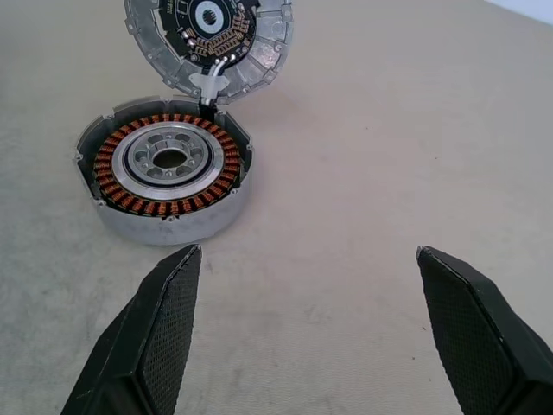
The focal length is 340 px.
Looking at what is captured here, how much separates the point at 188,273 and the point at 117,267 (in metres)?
0.098

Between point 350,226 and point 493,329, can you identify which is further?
point 350,226

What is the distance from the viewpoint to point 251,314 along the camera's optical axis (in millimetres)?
166

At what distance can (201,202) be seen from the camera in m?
0.174

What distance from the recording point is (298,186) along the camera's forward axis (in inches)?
8.57

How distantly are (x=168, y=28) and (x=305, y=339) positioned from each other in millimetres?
175

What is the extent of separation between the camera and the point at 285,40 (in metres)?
0.191

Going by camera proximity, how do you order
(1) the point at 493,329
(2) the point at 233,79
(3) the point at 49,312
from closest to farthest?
(1) the point at 493,329, (3) the point at 49,312, (2) the point at 233,79

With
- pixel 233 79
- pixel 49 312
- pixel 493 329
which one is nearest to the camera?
pixel 493 329

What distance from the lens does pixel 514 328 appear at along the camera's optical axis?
0.219 ft

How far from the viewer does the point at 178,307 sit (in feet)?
0.268

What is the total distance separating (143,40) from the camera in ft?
0.599

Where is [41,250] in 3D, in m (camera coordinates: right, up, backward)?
(-0.116, -0.022, -0.170)

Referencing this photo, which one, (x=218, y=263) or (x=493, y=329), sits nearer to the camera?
(x=493, y=329)

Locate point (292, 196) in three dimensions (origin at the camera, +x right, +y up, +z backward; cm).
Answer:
(1.3, 0.6, -21.2)

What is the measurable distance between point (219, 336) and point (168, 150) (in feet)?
0.346

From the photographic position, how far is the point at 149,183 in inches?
6.91

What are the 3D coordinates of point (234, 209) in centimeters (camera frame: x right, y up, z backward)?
(-2.0, -0.1, -18.6)

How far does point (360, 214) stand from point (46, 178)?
189mm

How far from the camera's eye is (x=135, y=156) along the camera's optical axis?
0.184 m

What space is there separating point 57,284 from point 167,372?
4.71 inches

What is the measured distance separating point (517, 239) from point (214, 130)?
0.655 feet

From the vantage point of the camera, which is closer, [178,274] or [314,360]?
[178,274]
